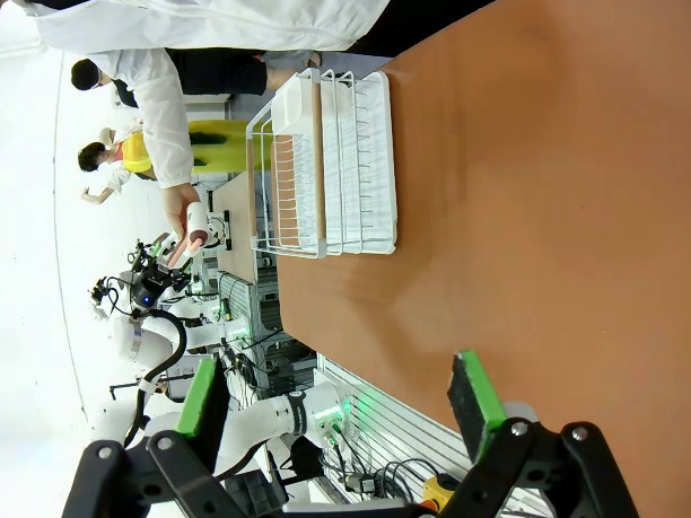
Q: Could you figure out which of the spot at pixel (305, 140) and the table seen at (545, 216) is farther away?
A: Of the pair the spot at pixel (305, 140) and the table seen at (545, 216), the one farther out is the spot at pixel (305, 140).
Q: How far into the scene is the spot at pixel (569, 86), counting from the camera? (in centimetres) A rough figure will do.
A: In this image, the depth of the spot at pixel (569, 86) is roughly 36 centimetres.
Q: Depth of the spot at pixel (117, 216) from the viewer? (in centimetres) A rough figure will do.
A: The camera sees the spot at pixel (117, 216) at a depth of 359 centimetres.
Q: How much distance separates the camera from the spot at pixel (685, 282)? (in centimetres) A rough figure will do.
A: In camera coordinates, the spot at pixel (685, 282) has a depth of 27 centimetres.
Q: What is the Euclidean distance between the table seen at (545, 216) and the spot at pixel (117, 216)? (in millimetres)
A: The segment joining the table seen at (545, 216) and the spot at pixel (117, 216) has a length of 4033 millimetres.
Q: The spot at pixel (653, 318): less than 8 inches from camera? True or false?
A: False.
